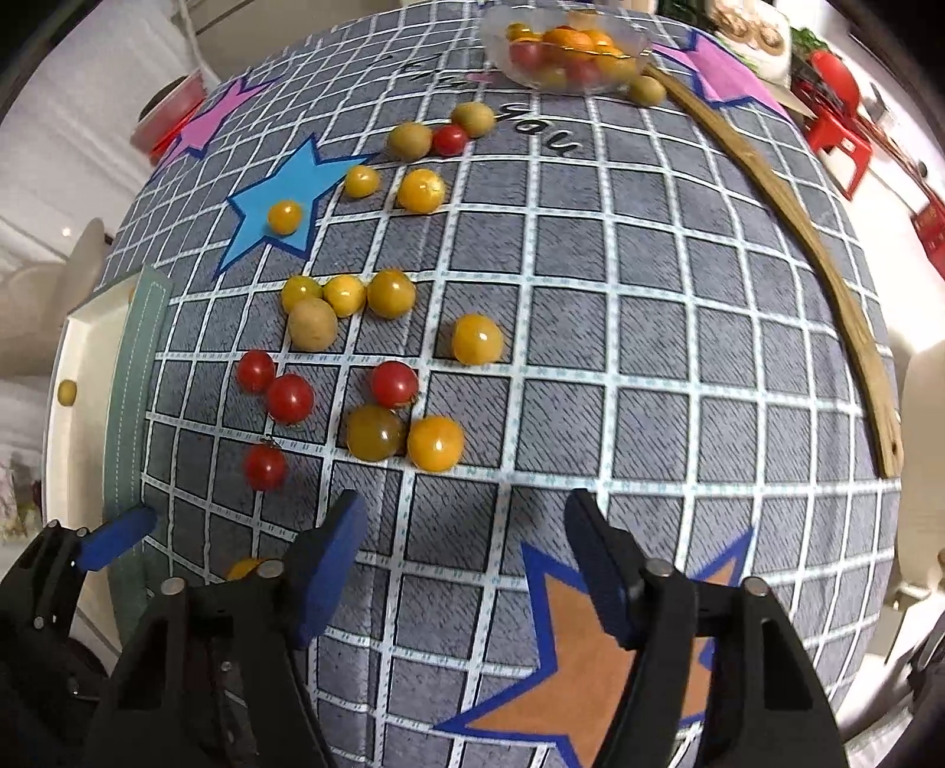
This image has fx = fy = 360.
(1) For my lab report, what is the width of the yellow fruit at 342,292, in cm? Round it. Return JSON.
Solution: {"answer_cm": 2}
